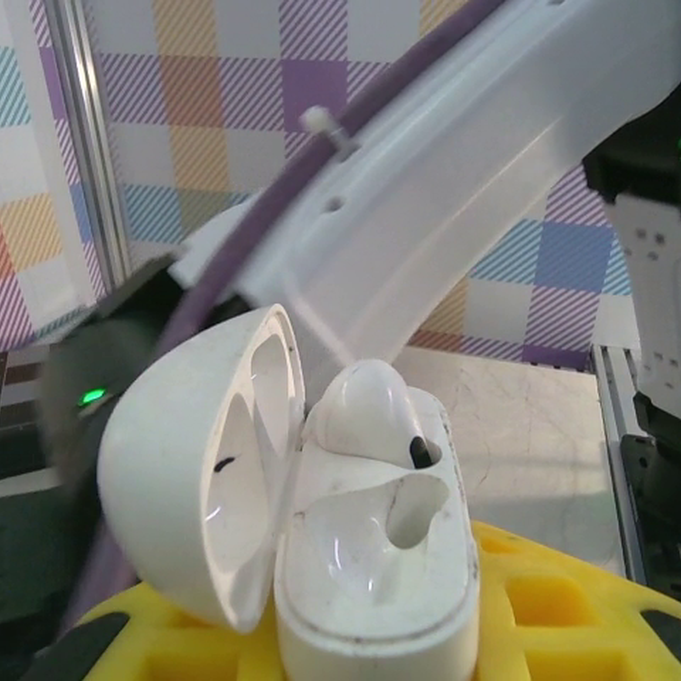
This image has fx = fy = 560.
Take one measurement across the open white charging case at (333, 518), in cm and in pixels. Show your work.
Physical span ~ 4.7 cm
Edge pixels: (131, 387), (477, 612)
Span in pixels = sqrt((477 - 131)**2 + (612 - 387)**2) = 413 px
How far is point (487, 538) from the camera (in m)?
0.079
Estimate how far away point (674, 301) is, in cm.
31.2
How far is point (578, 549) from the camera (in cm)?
44.3
